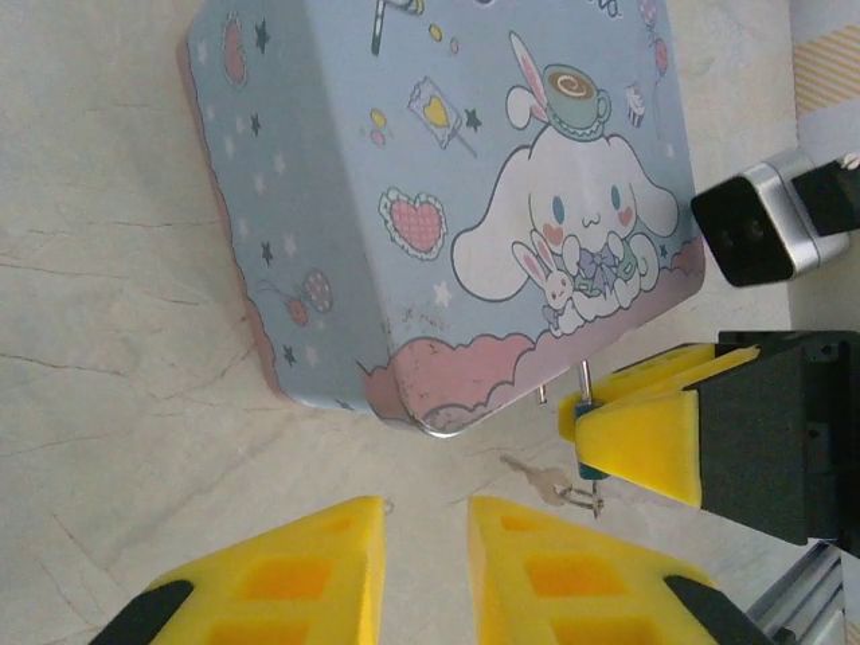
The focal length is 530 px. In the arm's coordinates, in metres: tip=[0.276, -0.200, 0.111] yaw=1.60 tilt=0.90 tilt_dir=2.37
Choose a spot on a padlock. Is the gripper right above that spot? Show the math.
Padlock: pixel (586, 410)
Going straight down, the gripper lands at: (221, 467)
Offset right in the image ≈ 0.102 m
Offset up in the image ≈ 0.015 m
Image right, in the arm's axes = (cos(yaw), sin(yaw)) = (cos(1.60), sin(1.60)) = (-0.029, 1.000)
Image up, in the arm's axes = (-sin(yaw), cos(yaw)) = (-1.000, -0.029)
Move = offset right × image right + offset up × image up = 0.102 × (-0.029, 1.000) + 0.015 × (-1.000, -0.029) = (-0.018, 0.102) m
Target = tip + move = (0.276, -0.200) + (-0.018, 0.102) = (0.258, -0.098) m
Length of the move = √((-0.018)² + 0.102²) = 0.104 m
Lined up (within 0.02 m)? 0.104 ≥ 0.02, so no
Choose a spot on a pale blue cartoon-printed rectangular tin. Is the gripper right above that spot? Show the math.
Pale blue cartoon-printed rectangular tin: pixel (445, 202)
Going straight down, the gripper lands at: (221, 467)
Offset right in the image ≈ 0.023 m
Offset up in the image ≈ 0.068 m
Image right, in the arm's axes = (cos(yaw), sin(yaw)) = (cos(1.60), sin(1.60)) = (-0.029, 1.000)
Image up, in the arm's axes = (-sin(yaw), cos(yaw)) = (-1.000, -0.029)
Move = offset right × image right + offset up × image up = 0.023 × (-0.029, 1.000) + 0.068 × (-1.000, -0.029) = (-0.069, 0.021) m
Target = tip + move = (0.276, -0.200) + (-0.069, 0.021) = (0.207, -0.179) m
Length of the move = √((-0.069)² + 0.021²) = 0.072 m
Lined up (within 0.02 m)? 0.072 ≥ 0.02, so no
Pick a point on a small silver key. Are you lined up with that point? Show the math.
Small silver key: pixel (542, 479)
Going straight down, the gripper lands at: (221, 467)
Offset right in the image ≈ 0.160 m
Offset up in the image ≈ -0.022 m
Image right, in the arm's axes = (cos(yaw), sin(yaw)) = (cos(1.60), sin(1.60)) = (-0.029, 1.000)
Image up, in the arm's axes = (-sin(yaw), cos(yaw)) = (-1.000, -0.029)
Move = offset right × image right + offset up × image up = 0.160 × (-0.029, 1.000) + (-0.022) × (-1.000, -0.029) = (0.017, 0.161) m
Target = tip + move = (0.276, -0.200) + (0.017, 0.161) = (0.293, -0.039) m
Length of the move = √(0.017² + 0.161²) = 0.162 m
Lined up (within 0.02 m)? 0.162 ≥ 0.02, so no
